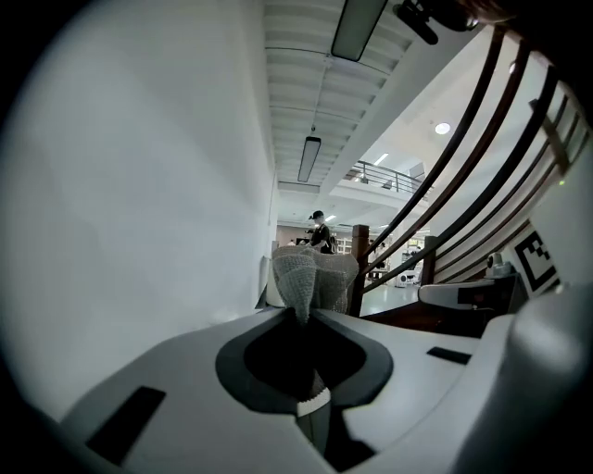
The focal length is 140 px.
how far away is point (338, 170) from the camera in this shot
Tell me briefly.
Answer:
8.1 feet.
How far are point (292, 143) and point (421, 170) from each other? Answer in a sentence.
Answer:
It comes to 19.3 feet.
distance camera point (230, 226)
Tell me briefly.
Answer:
2.8 feet, roughly.
